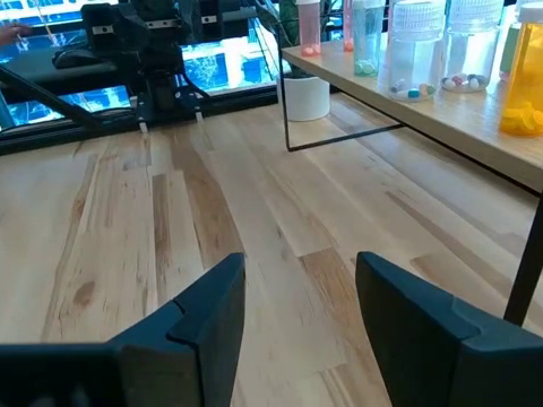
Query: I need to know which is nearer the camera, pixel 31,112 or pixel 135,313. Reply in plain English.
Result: Of pixel 135,313 and pixel 31,112, the one nearer the lens is pixel 135,313.
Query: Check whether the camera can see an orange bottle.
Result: Yes.
